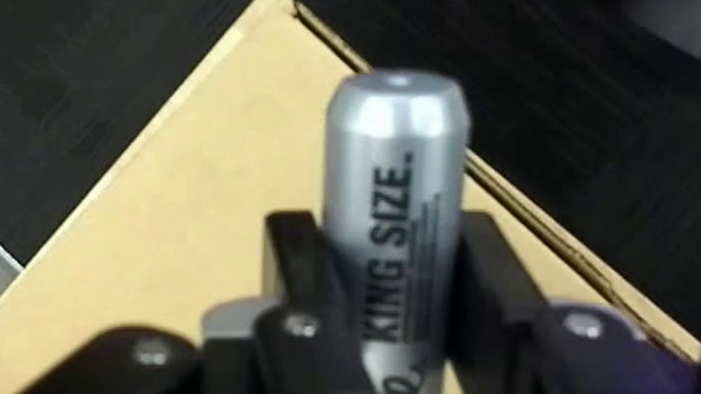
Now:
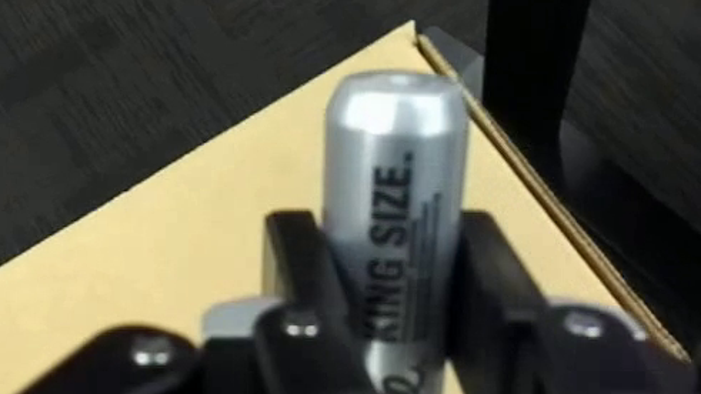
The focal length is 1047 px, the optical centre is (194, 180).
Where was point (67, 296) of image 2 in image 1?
[51, 335]
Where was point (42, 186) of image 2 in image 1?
out of view
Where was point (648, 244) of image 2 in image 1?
out of view
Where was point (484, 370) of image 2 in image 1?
on the gripper
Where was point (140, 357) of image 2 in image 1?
on the gripper
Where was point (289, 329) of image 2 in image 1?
on the gripper
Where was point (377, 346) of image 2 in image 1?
moved
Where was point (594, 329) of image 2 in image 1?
on the gripper
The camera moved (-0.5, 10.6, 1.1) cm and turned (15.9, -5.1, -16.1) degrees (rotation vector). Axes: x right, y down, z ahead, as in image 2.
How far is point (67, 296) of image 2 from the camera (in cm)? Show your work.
Match in image 1: (51, 335)
Lens distortion: small
Without the rotation = (51, 335) rotated by (-15.9, 5.1, 16.1) degrees = (54, 608)
Shift in y = 608 - 296 = 312 px
Pixels from centre = 608 - 180 = 428 px
Depth = (focal length · move down - pixels from centre · move ahead) / shift = (1047 · 10.6 - 428 · 1.1) / 312 = (11098.2 - 470.8) / 312 = 10627.4 / 312 = 34.1 cm
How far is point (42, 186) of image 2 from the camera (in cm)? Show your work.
Match in image 1: out of view, so can't triangulate
Depth ≈ 144.7 cm
